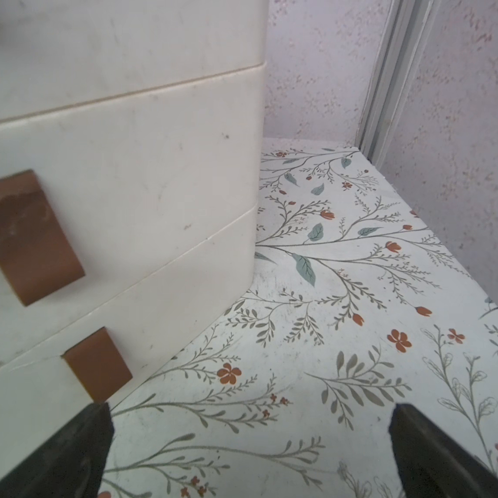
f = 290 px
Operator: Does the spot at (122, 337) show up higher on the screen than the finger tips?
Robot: Yes
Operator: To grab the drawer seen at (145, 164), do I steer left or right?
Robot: Left
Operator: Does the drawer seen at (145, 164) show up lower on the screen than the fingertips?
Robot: No
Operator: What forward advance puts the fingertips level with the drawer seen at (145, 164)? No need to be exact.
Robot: About 6 cm
